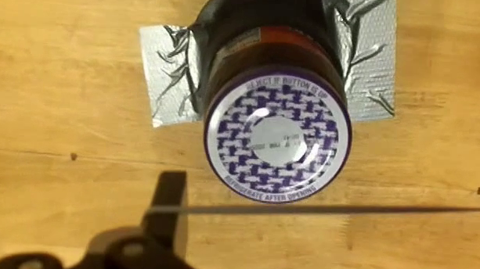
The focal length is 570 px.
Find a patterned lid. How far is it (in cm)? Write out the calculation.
Location: (278, 119)
Edge pixels: (205, 135), (350, 135)
Apparent span = 350 - 205 = 145 px
Physical span: about 6.2 cm
Distance = focal length * physical span / apparent span = 570 * 6.2 / 145 = 24.4 cm
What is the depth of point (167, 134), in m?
0.40
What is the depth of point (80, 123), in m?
0.39
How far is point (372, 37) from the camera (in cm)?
36.5
